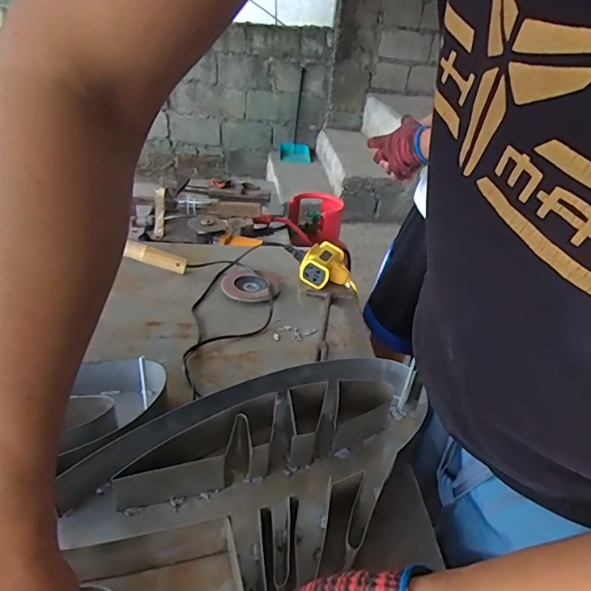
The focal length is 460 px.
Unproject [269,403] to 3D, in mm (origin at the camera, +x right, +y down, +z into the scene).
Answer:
(-29, 119, 508)

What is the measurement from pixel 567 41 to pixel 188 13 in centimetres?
16.9

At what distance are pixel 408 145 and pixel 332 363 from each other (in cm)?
44.6

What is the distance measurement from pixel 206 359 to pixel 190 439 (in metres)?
0.169

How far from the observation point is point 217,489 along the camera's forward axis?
17.75 inches

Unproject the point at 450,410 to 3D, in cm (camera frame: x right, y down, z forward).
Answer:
(10.1, 7.5, 29.8)

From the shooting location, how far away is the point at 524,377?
0.619 feet

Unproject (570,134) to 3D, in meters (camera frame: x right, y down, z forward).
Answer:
(0.080, -0.047, 0.134)

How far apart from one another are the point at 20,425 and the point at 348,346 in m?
0.494

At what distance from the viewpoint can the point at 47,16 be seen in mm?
208

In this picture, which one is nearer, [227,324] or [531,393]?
[531,393]

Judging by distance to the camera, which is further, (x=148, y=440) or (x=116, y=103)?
(x=148, y=440)

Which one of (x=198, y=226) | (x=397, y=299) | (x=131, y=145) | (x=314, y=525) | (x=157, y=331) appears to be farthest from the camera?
(x=198, y=226)

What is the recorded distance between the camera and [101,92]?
228 mm

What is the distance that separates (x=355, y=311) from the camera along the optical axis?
0.737 meters

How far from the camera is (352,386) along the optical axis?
533 millimetres

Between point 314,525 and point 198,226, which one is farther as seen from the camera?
point 198,226

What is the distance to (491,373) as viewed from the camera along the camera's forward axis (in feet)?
0.685

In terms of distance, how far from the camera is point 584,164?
0.135m

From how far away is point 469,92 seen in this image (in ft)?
0.563

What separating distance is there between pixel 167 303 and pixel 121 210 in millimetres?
453

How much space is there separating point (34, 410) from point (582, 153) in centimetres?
24.9

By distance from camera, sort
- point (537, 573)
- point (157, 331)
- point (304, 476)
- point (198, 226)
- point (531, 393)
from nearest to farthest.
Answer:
point (531, 393), point (537, 573), point (304, 476), point (157, 331), point (198, 226)
